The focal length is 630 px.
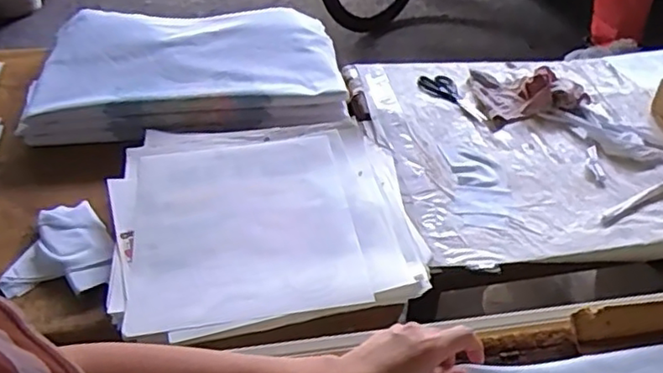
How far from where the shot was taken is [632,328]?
629mm

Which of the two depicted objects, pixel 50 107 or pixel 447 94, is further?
pixel 447 94

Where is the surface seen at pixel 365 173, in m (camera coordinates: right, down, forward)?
(0.053, -0.020, 0.988)

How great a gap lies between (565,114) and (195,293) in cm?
83.7

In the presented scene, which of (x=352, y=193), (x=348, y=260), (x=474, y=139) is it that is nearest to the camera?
(x=348, y=260)

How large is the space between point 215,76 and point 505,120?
583 mm

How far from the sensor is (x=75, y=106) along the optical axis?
1.09 meters

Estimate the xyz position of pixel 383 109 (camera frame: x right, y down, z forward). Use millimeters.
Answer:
(108, -160, 1316)

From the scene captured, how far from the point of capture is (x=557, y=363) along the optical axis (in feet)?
1.96

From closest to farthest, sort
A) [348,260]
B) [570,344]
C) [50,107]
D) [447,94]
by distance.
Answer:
[570,344]
[348,260]
[50,107]
[447,94]

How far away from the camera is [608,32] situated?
2618mm

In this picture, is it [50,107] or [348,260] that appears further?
[50,107]

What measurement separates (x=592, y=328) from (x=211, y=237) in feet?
1.68

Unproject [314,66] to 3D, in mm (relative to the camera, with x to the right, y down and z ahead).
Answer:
(-33, -230, 1212)

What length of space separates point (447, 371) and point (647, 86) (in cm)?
110.6

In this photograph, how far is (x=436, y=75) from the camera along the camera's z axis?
140.7cm

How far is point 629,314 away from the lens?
2.083ft

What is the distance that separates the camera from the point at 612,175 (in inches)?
45.30

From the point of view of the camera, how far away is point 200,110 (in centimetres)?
110.9

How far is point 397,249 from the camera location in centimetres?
86.5

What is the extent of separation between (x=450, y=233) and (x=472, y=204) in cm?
8.7

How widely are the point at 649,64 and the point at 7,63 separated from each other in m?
1.45

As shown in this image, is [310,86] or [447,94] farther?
[447,94]
